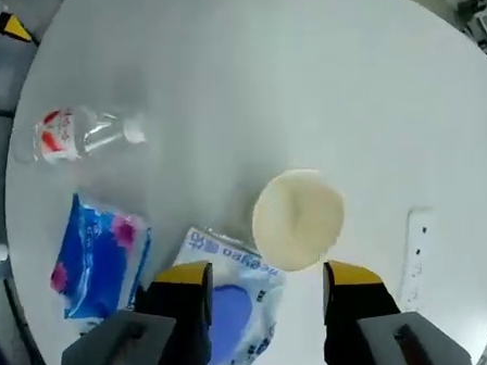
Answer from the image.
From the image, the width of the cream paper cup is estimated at 2.7 inches.
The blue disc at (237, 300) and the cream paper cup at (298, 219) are 4.6 inches apart.
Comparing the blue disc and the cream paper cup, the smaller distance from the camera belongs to the cream paper cup.
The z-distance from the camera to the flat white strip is 10.2 inches.
